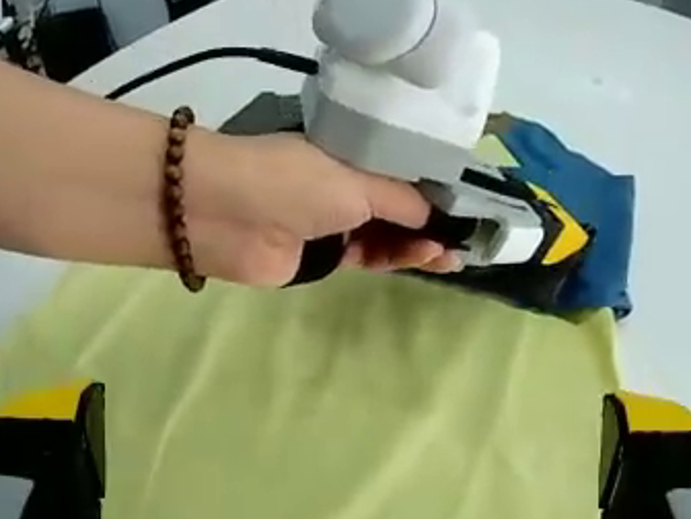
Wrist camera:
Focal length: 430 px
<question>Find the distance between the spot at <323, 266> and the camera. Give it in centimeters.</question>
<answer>approximately 19 centimeters</answer>
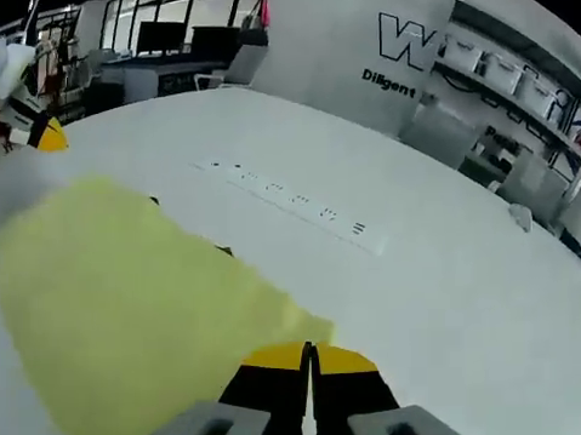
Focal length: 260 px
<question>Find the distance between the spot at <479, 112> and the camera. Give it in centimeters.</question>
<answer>approximately 176 centimeters</answer>
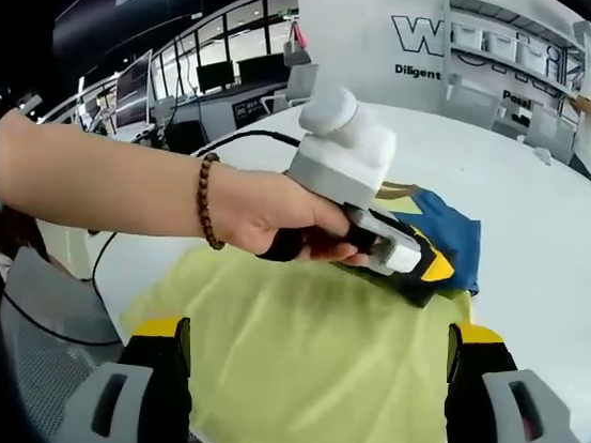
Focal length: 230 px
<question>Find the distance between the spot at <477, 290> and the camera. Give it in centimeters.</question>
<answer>approximately 17 centimeters</answer>
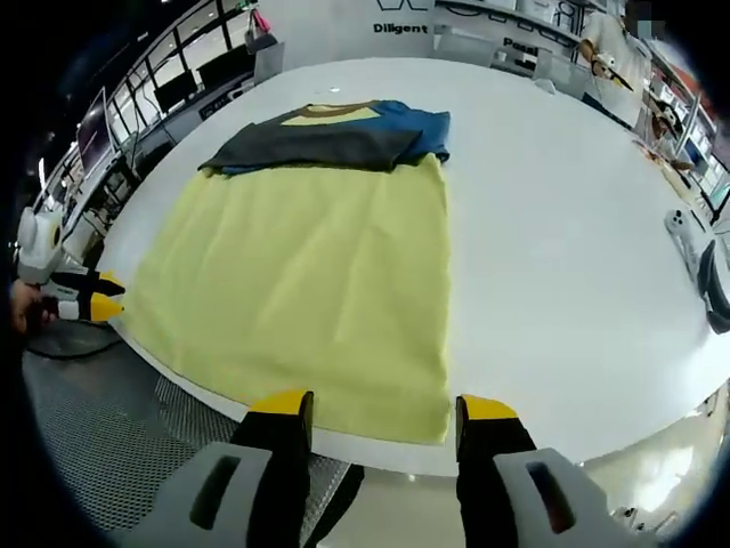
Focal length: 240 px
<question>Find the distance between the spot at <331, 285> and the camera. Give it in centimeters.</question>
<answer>approximately 16 centimeters</answer>
